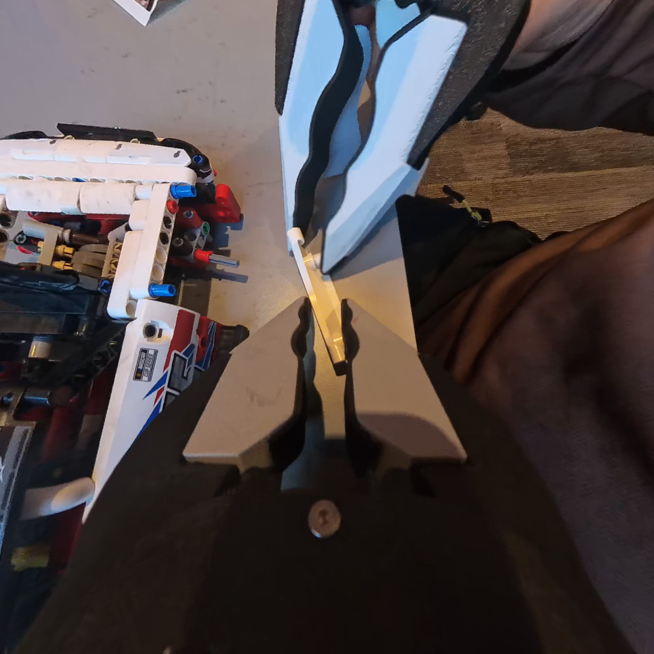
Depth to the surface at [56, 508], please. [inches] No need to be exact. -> 3 inches
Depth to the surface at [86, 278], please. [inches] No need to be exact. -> 4 inches
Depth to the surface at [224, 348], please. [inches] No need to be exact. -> 6 inches
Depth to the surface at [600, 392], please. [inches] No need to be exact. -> 4 inches
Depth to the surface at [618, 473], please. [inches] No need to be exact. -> 3 inches
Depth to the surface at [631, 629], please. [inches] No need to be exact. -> 3 inches
